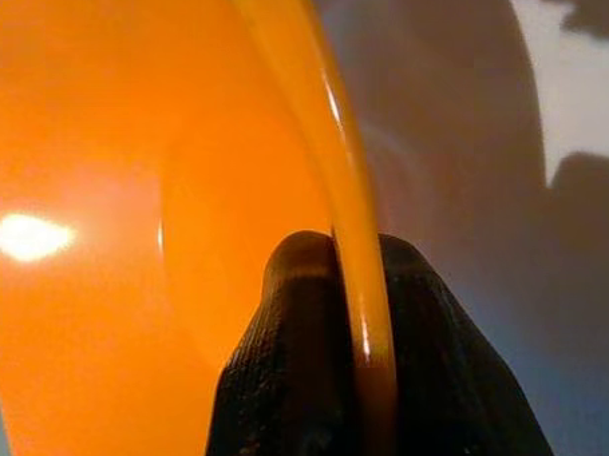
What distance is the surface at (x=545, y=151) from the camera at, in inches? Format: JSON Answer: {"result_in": 4.9}
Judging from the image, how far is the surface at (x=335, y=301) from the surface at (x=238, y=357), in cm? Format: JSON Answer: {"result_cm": 1.4}
